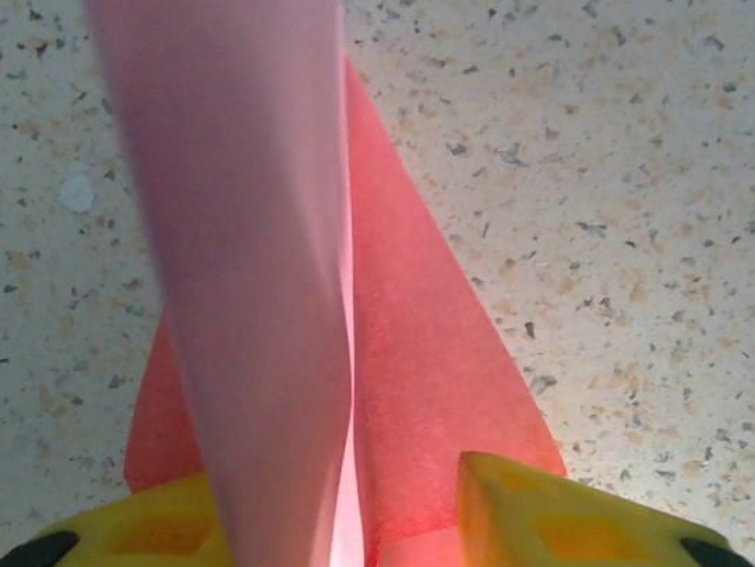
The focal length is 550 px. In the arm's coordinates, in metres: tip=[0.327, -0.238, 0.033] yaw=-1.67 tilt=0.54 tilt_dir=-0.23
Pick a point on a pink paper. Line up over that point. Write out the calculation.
Pink paper: pixel (218, 37)
Spot straight below the gripper: (368, 452)
Gap right in the image ≈ -0.030 m
Gap up in the image ≈ 0.083 m
Image right, in the arm's axes = (cos(yaw), sin(yaw)) = (cos(-1.67), sin(-1.67)) = (-0.099, -0.995)
Image up, in the arm's axes = (-sin(yaw), cos(yaw)) = (0.995, -0.099)
Move = gap right · image right + gap up · image up = -0.030 · (-0.099, -0.995) + 0.083 · (0.995, -0.099) = (0.086, 0.022) m
New position = tip + move = (0.327, -0.238) + (0.086, 0.022) = (0.413, -0.216) m
Length of the move = √(0.086² + 0.022²) = 0.089 m
Already lined up (within 0.02 m)? 0.089 ≥ 0.02, so no
